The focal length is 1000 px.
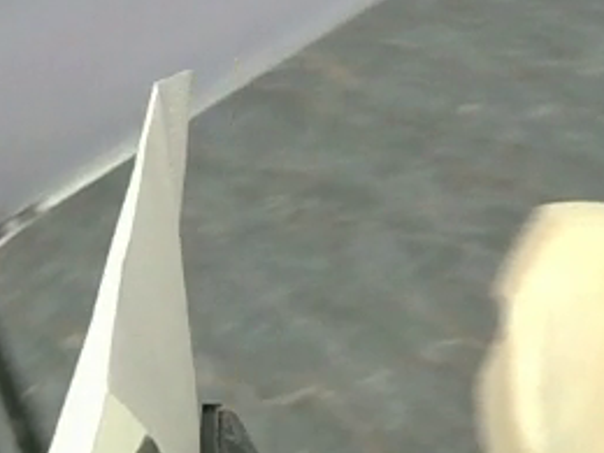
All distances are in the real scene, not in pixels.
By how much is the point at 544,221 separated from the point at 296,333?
20.5 centimetres

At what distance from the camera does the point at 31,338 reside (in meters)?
0.72

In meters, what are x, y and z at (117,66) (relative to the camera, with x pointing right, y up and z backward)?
(-0.153, 0.131, -0.825)

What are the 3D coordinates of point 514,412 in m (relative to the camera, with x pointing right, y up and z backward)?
(0.106, -0.095, -0.513)

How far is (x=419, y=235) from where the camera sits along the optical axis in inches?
26.61

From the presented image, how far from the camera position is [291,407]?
62.2 cm

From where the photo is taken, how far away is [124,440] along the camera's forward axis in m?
0.12

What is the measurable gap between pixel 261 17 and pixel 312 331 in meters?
0.32

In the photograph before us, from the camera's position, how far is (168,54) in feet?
2.76

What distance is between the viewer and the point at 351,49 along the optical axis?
2.640 feet

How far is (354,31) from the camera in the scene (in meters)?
0.82

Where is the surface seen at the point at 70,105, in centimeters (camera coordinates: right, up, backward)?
(-19.3, 9.9, -82.7)

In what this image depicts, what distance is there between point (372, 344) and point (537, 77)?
23.7cm

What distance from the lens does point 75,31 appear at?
0.79m

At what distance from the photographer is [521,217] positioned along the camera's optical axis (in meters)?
0.67

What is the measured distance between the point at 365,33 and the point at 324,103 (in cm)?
7.5

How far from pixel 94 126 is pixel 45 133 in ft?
0.14

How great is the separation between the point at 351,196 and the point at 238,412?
178 mm
